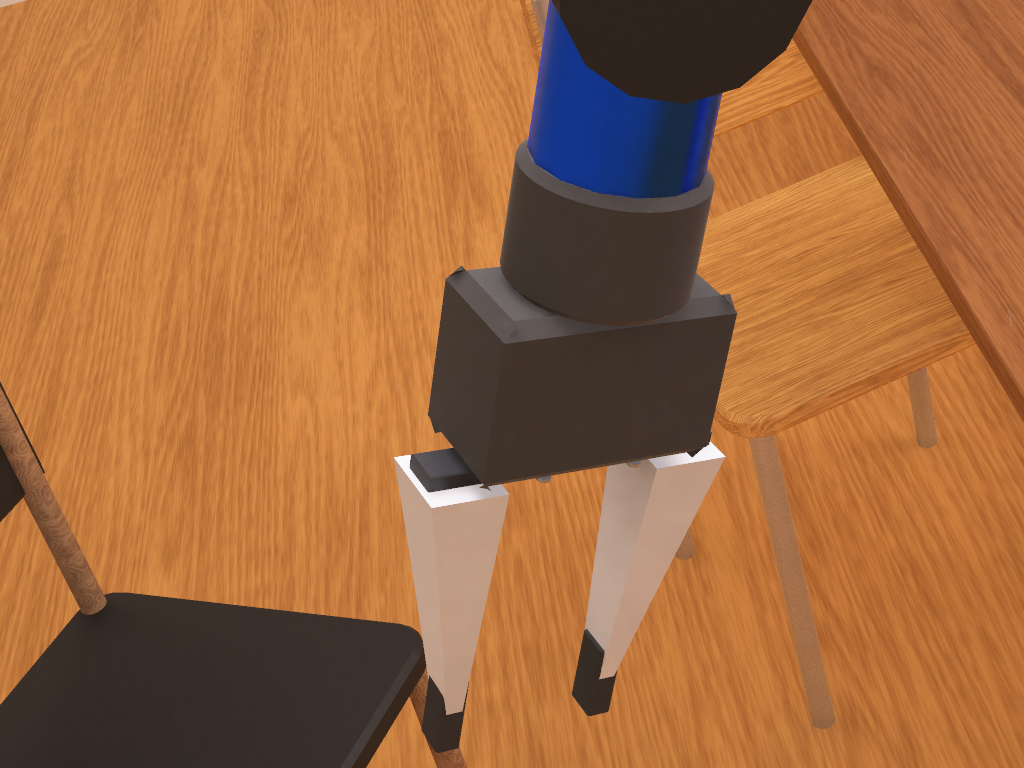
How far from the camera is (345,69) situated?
4.16 m

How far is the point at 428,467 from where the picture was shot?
57.4 cm

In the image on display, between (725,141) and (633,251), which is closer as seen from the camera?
(633,251)

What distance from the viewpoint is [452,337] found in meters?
0.57

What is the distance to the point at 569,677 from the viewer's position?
7.500 feet

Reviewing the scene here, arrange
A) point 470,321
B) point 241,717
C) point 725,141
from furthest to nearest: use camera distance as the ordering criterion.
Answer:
point 725,141
point 241,717
point 470,321

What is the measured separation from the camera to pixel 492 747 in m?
2.22

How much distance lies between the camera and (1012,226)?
1442 millimetres

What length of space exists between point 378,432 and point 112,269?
99.2cm

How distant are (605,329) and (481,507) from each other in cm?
7.3

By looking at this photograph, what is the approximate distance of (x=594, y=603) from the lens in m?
0.65

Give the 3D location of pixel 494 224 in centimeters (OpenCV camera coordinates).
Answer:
(-3.3, -29.8, 334.7)

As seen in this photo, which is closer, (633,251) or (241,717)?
(633,251)

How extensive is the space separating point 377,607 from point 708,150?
2.02m

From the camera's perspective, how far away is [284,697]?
5.517ft

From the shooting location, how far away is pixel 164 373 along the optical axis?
3198 mm

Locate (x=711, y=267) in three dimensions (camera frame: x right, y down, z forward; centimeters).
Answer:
(23.7, -13.8, 212.5)

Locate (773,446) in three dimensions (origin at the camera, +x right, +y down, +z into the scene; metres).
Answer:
(0.275, 0.066, 1.884)

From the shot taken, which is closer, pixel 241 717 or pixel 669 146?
pixel 669 146

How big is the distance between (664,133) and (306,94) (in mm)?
3667

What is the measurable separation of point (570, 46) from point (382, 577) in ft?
6.85

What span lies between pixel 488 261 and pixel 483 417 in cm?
269.2

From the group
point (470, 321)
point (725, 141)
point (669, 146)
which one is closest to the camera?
point (669, 146)
